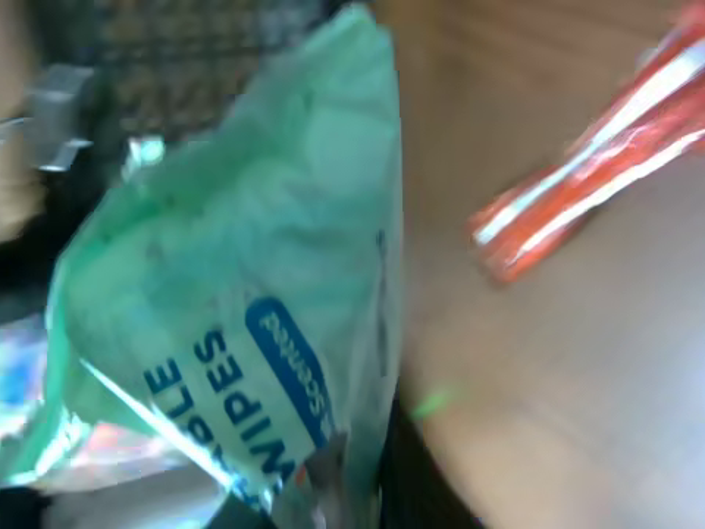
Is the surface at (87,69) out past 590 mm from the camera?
No.

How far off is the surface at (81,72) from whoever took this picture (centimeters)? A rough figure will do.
About 25 cm.

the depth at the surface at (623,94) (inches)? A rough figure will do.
About 8 in.

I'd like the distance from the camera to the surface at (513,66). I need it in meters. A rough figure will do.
About 0.28 m.

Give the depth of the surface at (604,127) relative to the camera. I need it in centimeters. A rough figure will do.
About 21 cm.

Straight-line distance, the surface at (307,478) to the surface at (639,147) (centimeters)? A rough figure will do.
About 19 cm.

